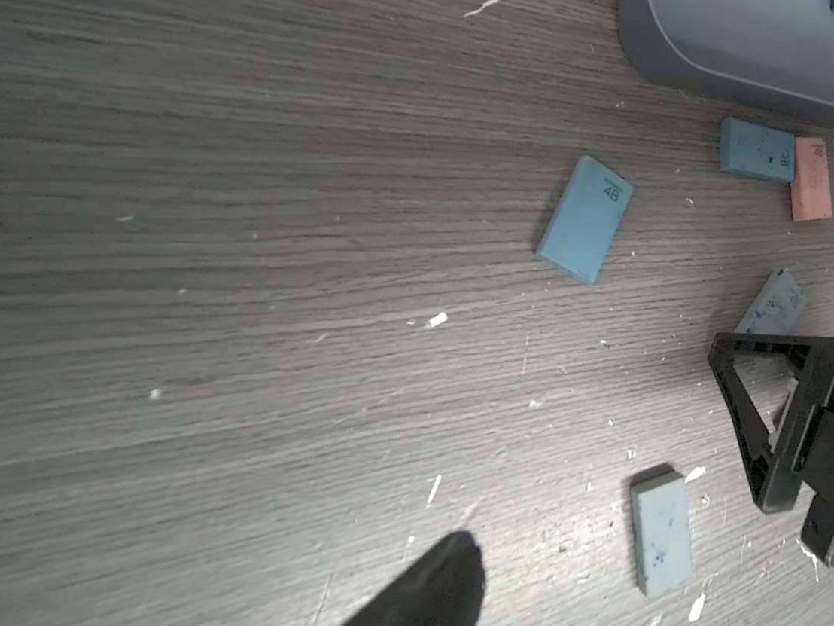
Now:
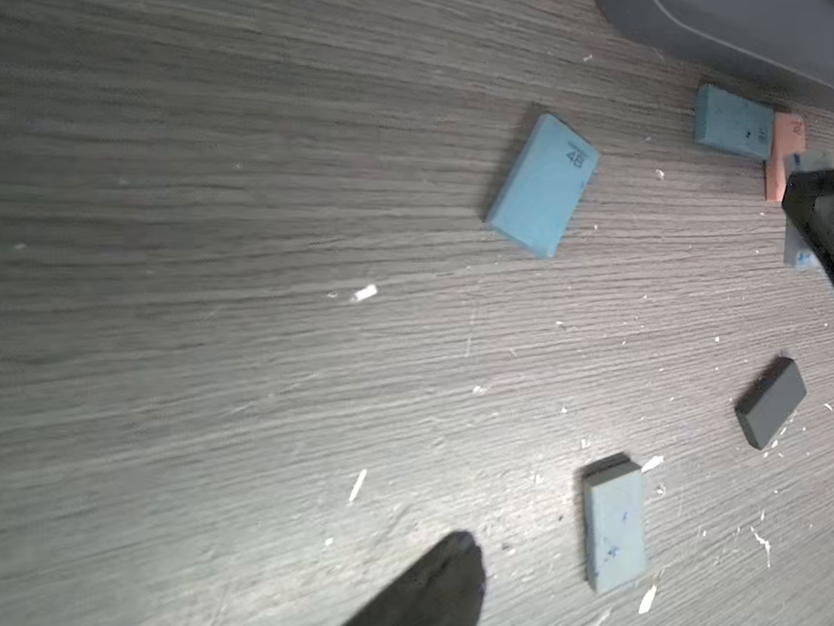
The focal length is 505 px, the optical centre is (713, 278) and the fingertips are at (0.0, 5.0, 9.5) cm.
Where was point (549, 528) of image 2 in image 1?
[601, 533]
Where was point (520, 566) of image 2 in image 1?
[576, 569]
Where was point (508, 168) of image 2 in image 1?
[554, 205]
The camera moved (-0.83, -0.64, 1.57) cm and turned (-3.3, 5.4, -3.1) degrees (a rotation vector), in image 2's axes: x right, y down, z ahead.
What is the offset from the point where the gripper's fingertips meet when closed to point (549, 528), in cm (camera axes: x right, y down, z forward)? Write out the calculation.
Match in image 1: (601, 533)
Lens distortion: small
Without the rotation = (601, 533) rotated by (3.3, -5.4, 3.1) degrees = (541, 496)
Shift in y = 496 − 528 = -32 px
Pixels from centre = 496 − 278 = 218 px
Depth = (focal length × move down − pixels from centre × move ahead) / shift = (505 × (-0.64) − 218 × 1.57) / (-32) = (-323.2 − 342.26) / (-32) = -665.46 / (-32) = 20.8 cm
Right of the camera ≈ -6.8 cm
Down from the camera ≈ 9.7 cm
Offset = (right, down, depth) − fingertips = (-6.8, 9.7, 20.8) − (0.0, 5.0, 9.5) = (-6.8, 4.7, 11.3) cm
If I closed now, would that point be between the fingertips? no
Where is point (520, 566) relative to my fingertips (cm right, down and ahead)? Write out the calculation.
Match in image 1: (576, 569)
Lens distortion: small
Without the rotation = (576, 569) rotated by (3.3, -5.4, 3.1) degrees = (514, 531)
Shift in y = 531 − 566 = -35 px
Pixels from centre = 531 − 278 = 253 px
Depth = (focal length × move down − pixels from centre × move ahead) / shift = (505 × (-0.64) − 253 × 1.57) / (-35) = (-323.2 − 397.21) / (-35) = -720.41 / (-35) = 20.6 cm
Right of the camera ≈ -7.9 cm
Down from the camera ≈ 11.1 cm
Offset = (right, down, depth) − fingertips = (-7.9, 11.1, 20.6) − (0.0, 5.0, 9.5) = (-7.9, 6.1, 11.1) cm
If I closed now, would that point be between the fingertips? no
